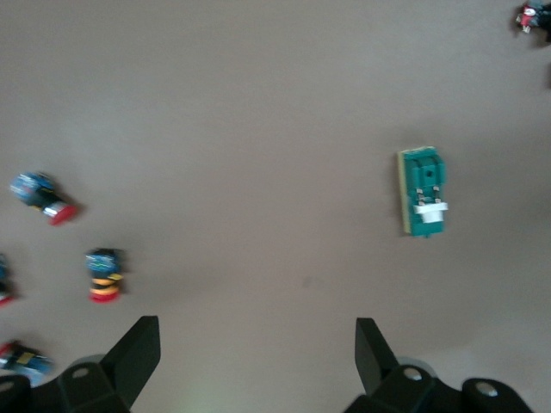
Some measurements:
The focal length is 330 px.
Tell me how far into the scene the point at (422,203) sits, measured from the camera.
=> 44.4 cm
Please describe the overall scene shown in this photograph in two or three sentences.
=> The photograph shows a plain grey surface viewed from above, with small, slightly blurred objects scattered towards its sides. A teal object with a white part lies on the right, while objects with blue, black and red colouring lie on the left. Parts of a black gripper are visible along the bottom edge.
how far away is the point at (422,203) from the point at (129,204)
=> 41.2 cm
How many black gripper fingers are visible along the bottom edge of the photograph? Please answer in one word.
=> Two
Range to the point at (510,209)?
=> 49.5 cm
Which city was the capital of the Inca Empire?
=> Cusco, in present-day Peru
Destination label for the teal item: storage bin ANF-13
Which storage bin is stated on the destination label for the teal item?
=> The stated storage bin is ANF-13.
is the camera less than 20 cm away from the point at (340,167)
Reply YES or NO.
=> NO
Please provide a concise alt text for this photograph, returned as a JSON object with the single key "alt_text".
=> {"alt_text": "Small colourful objects scattered on a plain grey surface, seen from above"}
